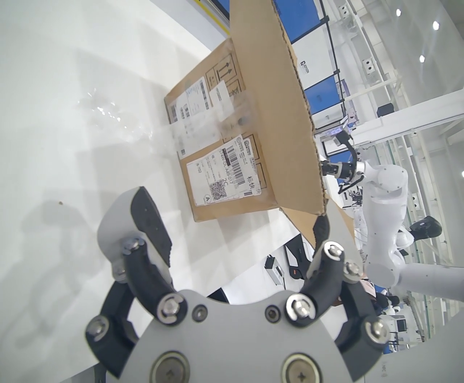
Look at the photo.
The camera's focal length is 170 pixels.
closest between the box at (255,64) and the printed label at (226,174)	the box
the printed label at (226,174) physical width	7.6 cm
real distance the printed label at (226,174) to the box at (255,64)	13.5 cm
